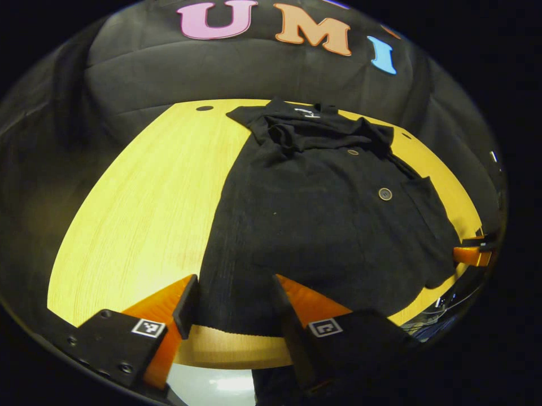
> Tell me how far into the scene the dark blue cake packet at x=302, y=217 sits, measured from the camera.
I don't see a dark blue cake packet.
